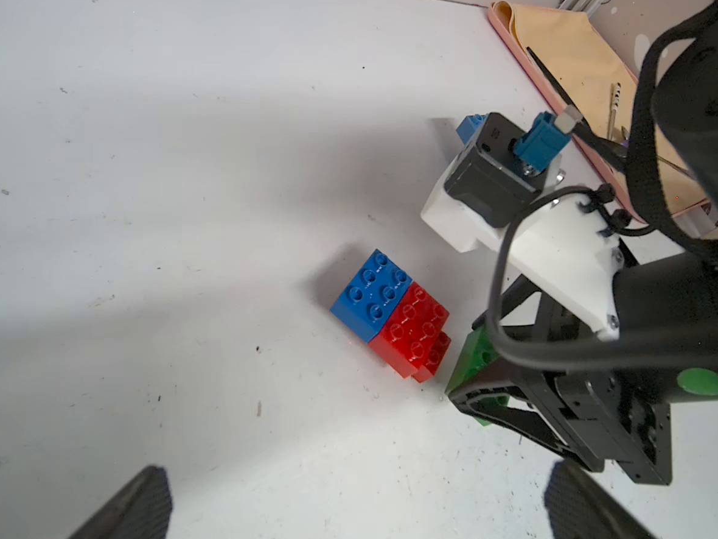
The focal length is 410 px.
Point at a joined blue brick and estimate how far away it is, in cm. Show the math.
Pixel: (367, 302)
Edge pixels: (349, 327), (395, 266)
Size in the image = √((395 − 349)² + (327 − 266)²) = 76 px
Physical size ≈ 4.9 cm
Depth = focal length × physical size ÷ size in the image = 410 × 4.9 ÷ 76 = 26.4 cm
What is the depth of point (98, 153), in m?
0.277
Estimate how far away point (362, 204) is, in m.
0.345
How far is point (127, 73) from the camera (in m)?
0.317
